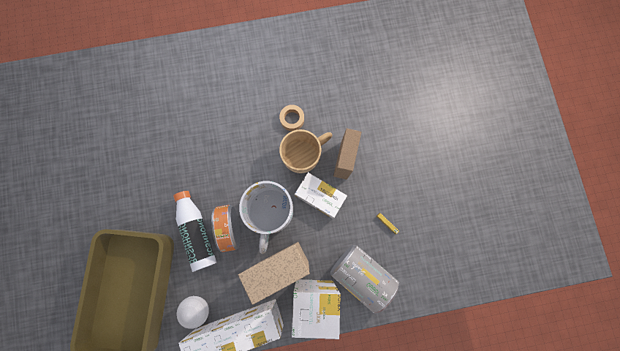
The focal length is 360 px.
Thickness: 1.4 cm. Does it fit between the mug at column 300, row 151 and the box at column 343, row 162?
Yes.

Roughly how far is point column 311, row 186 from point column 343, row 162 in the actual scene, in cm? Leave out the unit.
9.0

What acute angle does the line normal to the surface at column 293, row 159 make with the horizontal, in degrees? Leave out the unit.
90

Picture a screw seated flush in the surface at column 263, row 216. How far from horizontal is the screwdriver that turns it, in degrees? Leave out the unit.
90

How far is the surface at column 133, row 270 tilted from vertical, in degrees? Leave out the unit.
90

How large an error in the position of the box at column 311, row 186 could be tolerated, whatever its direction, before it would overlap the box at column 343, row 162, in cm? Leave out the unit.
2.5

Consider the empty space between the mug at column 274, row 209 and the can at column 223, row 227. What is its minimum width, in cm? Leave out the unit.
2.0

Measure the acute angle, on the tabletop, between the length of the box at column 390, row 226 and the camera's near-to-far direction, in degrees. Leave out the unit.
50

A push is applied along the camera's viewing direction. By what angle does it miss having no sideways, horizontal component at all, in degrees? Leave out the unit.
10

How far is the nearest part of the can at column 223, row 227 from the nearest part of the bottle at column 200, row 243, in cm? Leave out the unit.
1.9

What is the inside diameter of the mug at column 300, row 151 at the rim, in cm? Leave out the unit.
7.3

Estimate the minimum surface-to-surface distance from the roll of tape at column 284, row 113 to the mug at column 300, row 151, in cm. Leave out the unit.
2.1

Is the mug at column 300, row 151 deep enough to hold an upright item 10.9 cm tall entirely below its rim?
No.

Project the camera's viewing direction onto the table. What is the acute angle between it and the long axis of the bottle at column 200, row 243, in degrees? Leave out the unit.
24

